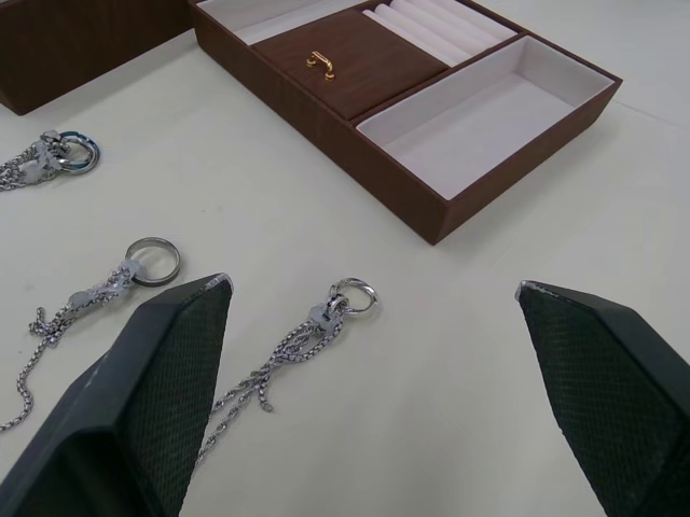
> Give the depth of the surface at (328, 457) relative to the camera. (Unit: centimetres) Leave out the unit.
14.0
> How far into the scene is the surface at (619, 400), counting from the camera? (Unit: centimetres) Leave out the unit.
6.7
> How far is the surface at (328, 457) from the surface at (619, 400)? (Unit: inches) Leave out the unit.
3.9
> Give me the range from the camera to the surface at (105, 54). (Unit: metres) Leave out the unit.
0.249
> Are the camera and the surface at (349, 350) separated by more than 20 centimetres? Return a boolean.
False
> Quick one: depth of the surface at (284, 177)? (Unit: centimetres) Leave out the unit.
21.3
